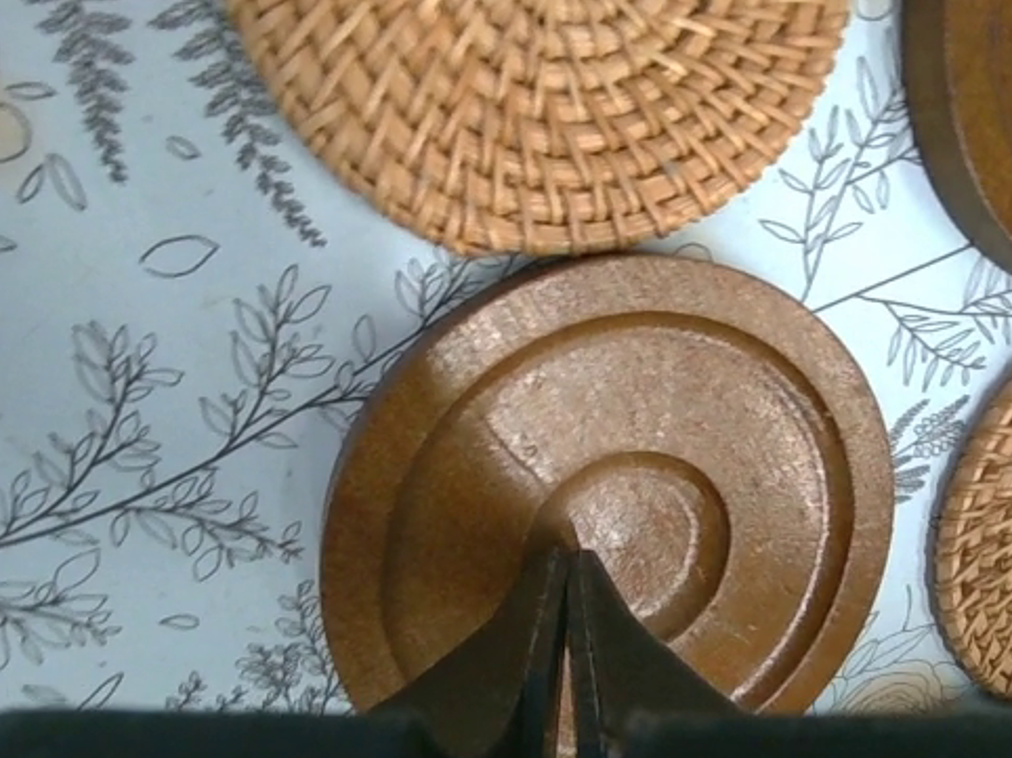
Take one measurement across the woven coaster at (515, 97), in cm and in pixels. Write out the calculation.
True size ≈ 8.4 cm
Opposite edges: (278, 99), (813, 99)
Apparent size = 813 − 278 = 535 px
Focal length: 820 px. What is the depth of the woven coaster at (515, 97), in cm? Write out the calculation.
Depth = focal length × true size / apparent size = 820 × 8.4 / 535 = 12.9 cm
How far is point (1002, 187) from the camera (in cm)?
14.7
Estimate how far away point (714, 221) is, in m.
0.144
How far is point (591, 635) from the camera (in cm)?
10.1
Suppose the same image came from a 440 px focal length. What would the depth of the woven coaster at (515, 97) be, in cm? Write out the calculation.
Depth = focal length × true size / apparent size = 440 × 8.4 / 535 = 6.9 cm
